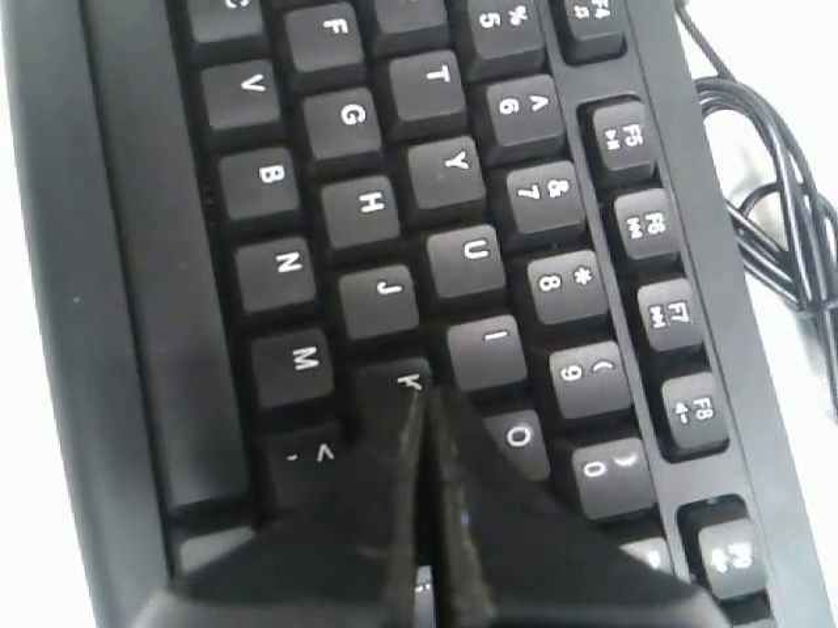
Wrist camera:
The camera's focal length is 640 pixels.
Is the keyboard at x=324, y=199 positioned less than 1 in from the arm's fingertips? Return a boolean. False
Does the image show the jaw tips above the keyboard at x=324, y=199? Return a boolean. False
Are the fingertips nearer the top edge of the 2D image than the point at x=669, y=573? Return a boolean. True
